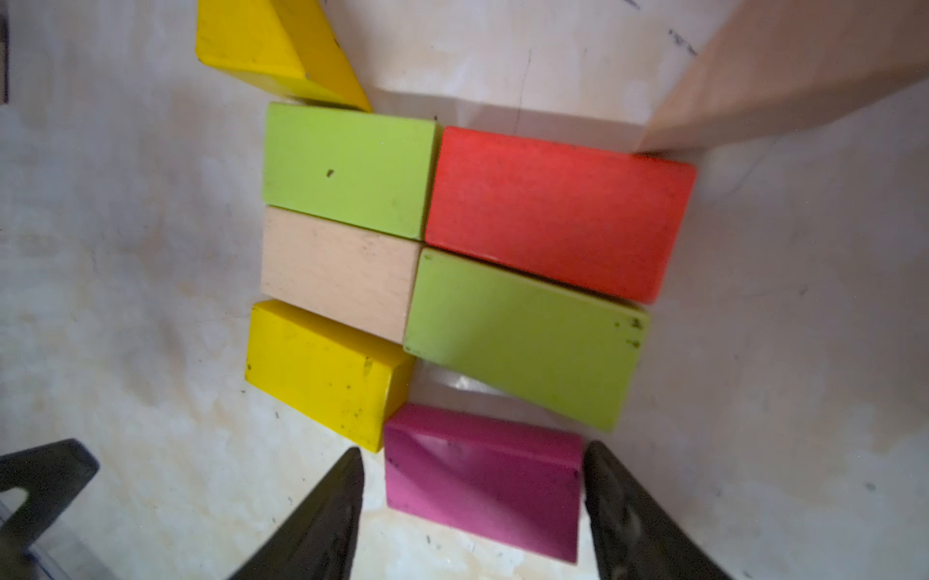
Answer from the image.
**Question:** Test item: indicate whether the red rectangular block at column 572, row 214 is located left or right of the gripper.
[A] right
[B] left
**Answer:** [A]

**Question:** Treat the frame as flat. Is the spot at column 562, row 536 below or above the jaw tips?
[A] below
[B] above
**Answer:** [A]

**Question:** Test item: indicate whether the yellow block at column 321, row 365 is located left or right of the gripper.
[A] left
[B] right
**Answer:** [A]

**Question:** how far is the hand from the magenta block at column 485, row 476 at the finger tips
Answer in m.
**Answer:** 0.005 meters

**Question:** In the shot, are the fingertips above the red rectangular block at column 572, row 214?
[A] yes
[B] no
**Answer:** [B]

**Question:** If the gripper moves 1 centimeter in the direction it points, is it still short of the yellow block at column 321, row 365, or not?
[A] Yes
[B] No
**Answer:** [A]

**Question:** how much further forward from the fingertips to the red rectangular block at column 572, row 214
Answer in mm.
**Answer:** 13 millimeters

